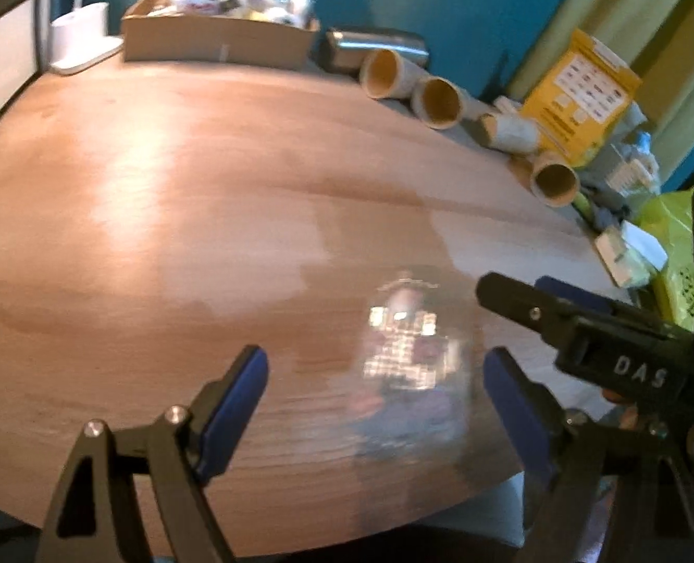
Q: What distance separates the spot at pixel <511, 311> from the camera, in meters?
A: around 0.13 m
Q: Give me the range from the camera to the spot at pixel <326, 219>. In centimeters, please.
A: around 24 cm
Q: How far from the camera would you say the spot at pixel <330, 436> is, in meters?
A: around 0.16 m
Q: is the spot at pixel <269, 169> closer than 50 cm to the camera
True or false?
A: true
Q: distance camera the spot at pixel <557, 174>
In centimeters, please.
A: around 38 cm
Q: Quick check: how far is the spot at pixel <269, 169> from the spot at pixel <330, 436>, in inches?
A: around 8 in
